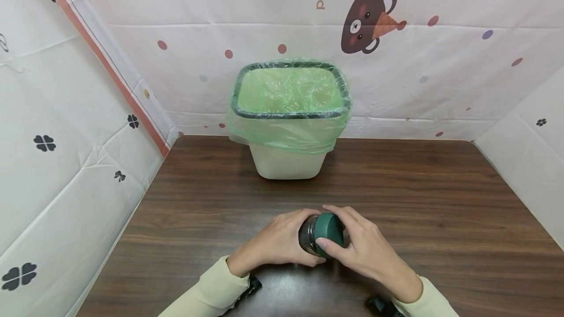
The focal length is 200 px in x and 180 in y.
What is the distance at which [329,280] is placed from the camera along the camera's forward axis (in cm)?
41.1

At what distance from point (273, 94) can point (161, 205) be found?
1.415 ft

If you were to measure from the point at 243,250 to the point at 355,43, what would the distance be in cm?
51.6

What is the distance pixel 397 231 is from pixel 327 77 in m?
0.43

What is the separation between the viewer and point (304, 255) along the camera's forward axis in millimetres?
349

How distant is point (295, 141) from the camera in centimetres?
39.3

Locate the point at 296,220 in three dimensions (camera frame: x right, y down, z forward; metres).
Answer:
(0.027, 0.126, 0.367)

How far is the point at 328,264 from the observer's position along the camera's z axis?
43.5 cm

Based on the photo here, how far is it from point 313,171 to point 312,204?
9.9 cm

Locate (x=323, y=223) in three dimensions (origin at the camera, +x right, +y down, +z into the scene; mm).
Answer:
(73, 127, 350)

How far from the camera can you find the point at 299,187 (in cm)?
56.1

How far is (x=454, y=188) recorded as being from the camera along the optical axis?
54.8 cm

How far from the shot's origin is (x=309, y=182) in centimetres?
57.2

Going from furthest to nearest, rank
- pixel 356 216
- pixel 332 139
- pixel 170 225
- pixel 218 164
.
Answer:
1. pixel 218 164
2. pixel 170 225
3. pixel 332 139
4. pixel 356 216

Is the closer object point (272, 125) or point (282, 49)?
point (272, 125)

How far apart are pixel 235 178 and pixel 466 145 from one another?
747 mm

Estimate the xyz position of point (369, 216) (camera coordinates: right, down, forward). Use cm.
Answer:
(21.8, 16.3, 50.3)

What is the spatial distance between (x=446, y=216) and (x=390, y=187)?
0.456 ft

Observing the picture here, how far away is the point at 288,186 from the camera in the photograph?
1.854ft

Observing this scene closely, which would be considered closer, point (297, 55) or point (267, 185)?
point (297, 55)

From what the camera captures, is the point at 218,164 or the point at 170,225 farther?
the point at 218,164

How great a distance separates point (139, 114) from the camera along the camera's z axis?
1.747 feet

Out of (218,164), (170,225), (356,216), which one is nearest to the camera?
(356,216)
